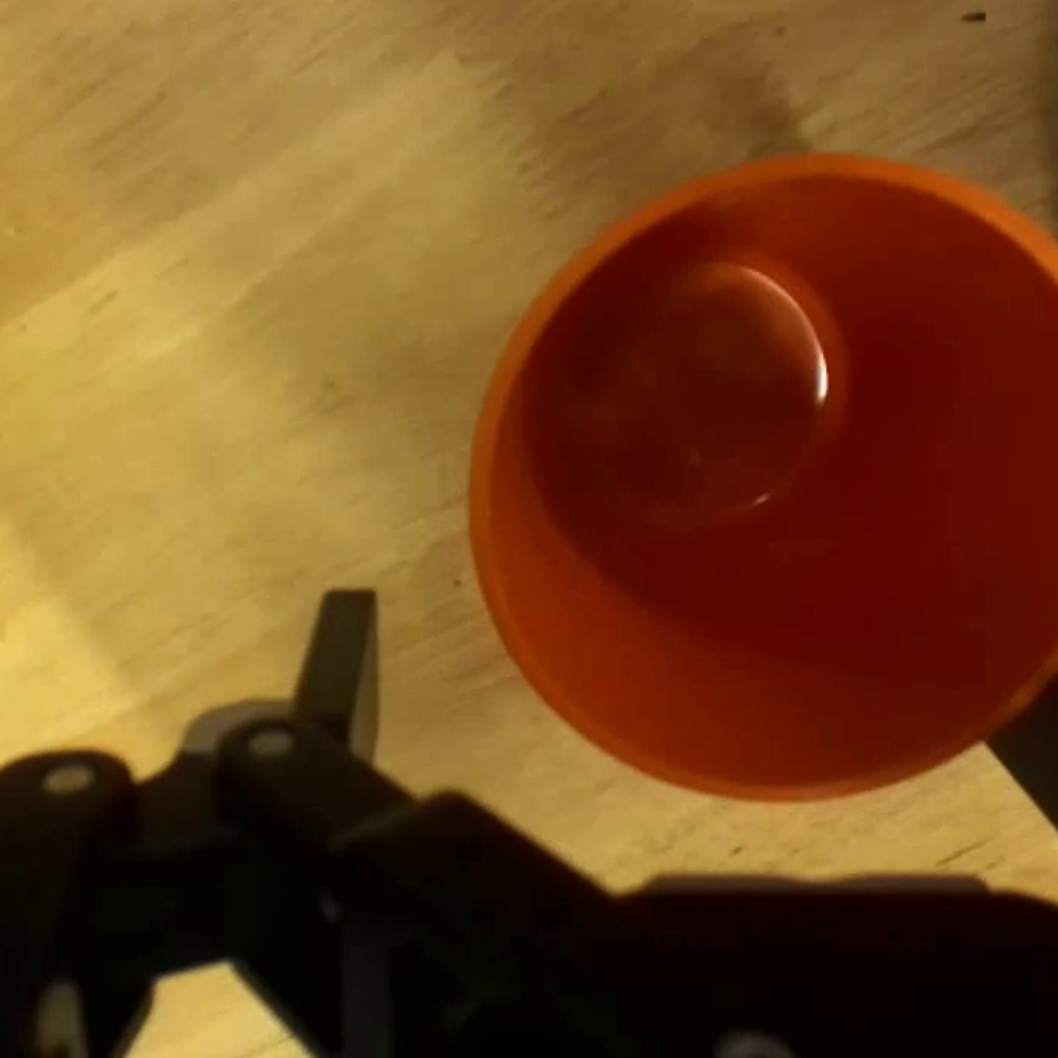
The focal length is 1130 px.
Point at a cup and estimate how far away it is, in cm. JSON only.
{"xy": [808, 461], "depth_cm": 20.8}
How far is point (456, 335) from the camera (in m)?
0.209
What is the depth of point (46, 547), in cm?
22.2
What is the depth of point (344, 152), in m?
0.200
